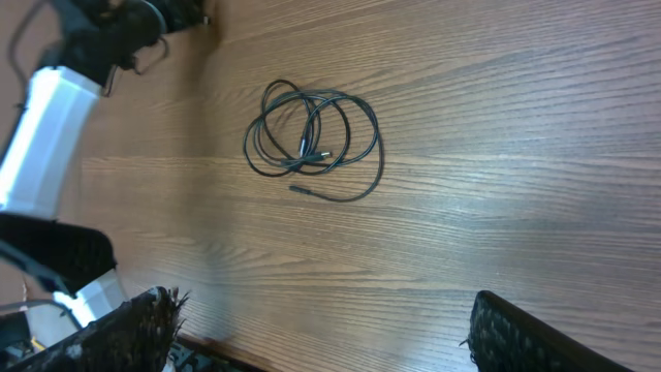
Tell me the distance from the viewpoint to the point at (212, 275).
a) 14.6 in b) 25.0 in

b)

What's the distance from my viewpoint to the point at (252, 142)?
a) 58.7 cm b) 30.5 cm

a)

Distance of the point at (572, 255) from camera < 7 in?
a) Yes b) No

b)

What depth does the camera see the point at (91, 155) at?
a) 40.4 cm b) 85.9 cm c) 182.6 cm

b)

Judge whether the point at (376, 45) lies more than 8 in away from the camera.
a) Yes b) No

a)

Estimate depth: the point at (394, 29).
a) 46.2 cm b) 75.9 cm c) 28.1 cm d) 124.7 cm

a)

